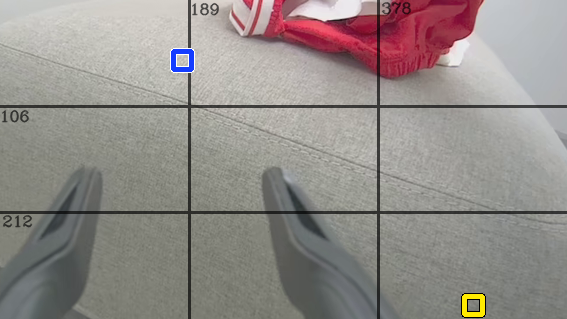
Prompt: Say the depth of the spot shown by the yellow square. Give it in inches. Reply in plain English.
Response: The spot shown by the yellow square has a depth from the camera of 10.5 inches.

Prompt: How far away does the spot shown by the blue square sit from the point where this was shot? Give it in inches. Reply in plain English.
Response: In this image, the depth of the spot shown by the blue square is roughly 12.7 inches.

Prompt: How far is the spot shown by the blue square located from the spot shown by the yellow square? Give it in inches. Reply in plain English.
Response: The estimated distance from the spot shown by the yellow square to the spot shown by the blue square is 9.8 inches.

